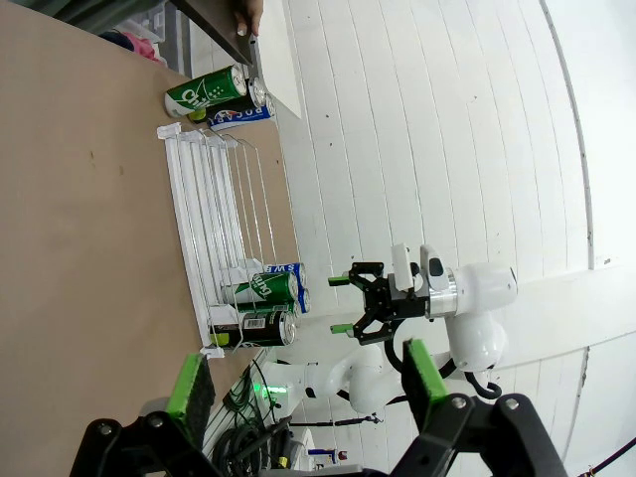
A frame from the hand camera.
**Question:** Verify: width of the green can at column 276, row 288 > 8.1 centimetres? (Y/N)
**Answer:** N

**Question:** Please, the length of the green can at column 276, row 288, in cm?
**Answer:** 14.0

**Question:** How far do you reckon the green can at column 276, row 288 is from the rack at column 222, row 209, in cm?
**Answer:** 20.3

